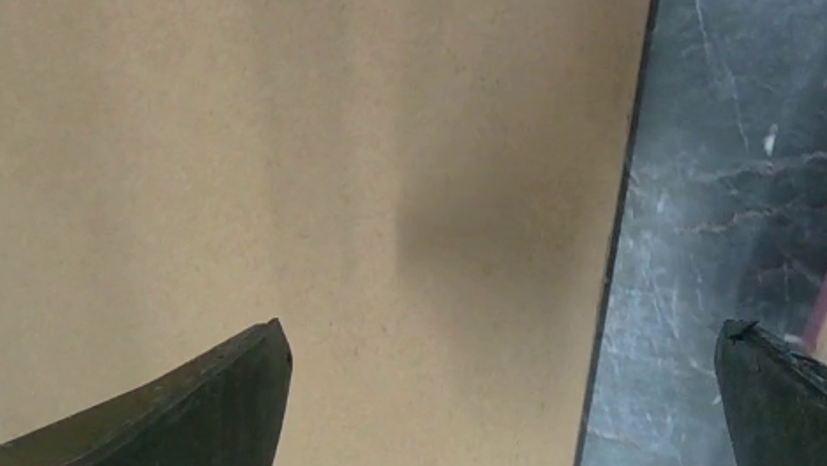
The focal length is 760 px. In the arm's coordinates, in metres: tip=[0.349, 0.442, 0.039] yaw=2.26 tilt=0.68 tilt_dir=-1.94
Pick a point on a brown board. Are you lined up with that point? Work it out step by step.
Brown board: pixel (203, 75)
Where the gripper would land if it went straight down: (545, 295)
Error right in the picture ≈ -0.090 m
Error up in the picture ≈ 0.047 m
Picture right, in the arm's axes = (cos(yaw), sin(yaw)) = (cos(2.26), sin(2.26)) = (-0.636, 0.772)
Picture up, in the arm's axes = (-sin(yaw), cos(yaw)) = (-0.772, -0.636)
Move = error right * picture right + error up * picture up = -0.090 * (-0.636, 0.772) + 0.047 * (-0.772, -0.636) = (0.021, -0.099) m
New position = tip + move = (0.349, 0.442) + (0.021, -0.099) = (0.370, 0.343) m
Length of the move = sqrt(0.021^2 + (-0.099)^2) = 0.101 m
Lined up (within 0.02 m)? 0.101 >= 0.02, so no
